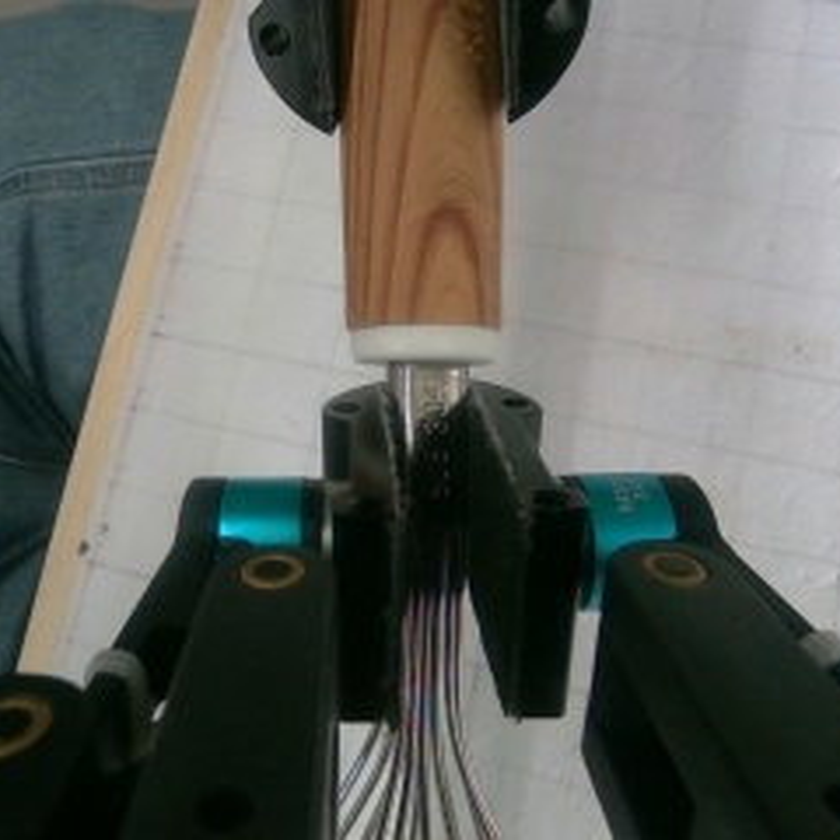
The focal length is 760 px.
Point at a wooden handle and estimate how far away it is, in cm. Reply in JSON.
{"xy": [421, 113], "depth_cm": 7.9}
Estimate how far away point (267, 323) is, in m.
0.189
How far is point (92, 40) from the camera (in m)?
0.296
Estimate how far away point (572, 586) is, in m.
0.073
